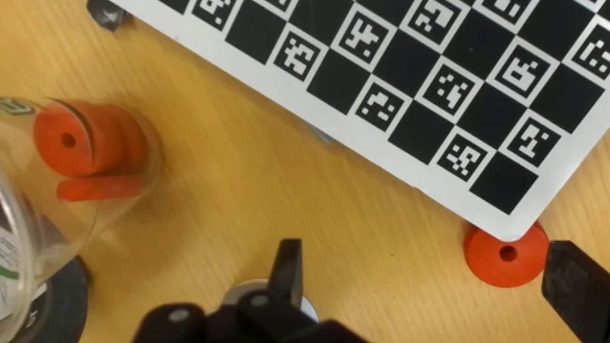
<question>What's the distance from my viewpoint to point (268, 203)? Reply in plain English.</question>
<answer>In camera coordinates, point (268, 203) has a depth of 23.4cm.</answer>
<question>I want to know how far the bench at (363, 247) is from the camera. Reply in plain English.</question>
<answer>The bench at (363, 247) has a depth from the camera of 22.7cm.</answer>
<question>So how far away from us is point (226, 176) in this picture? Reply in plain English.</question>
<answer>In this image, the depth of point (226, 176) is roughly 23.6cm.</answer>
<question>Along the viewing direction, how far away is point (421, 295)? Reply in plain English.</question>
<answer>The distance from the camera to point (421, 295) is 22.6cm.</answer>
